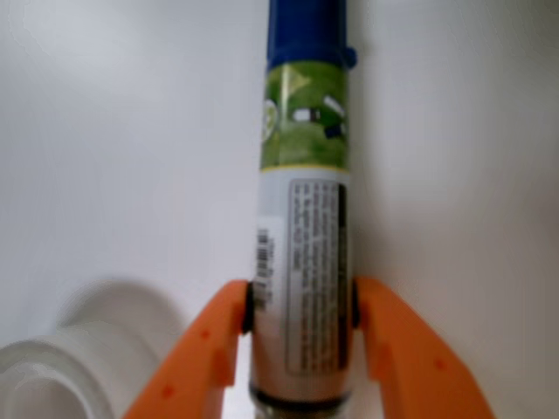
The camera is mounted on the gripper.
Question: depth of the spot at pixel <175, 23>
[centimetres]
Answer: 15.7 centimetres

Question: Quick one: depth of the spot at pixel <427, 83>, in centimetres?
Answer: 13.0 centimetres

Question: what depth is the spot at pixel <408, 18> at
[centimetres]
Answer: 13.3 centimetres

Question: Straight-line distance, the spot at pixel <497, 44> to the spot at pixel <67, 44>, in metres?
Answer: 0.227 metres

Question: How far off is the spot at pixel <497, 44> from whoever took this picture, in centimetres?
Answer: 12.3 centimetres

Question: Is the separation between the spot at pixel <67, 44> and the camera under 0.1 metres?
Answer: No

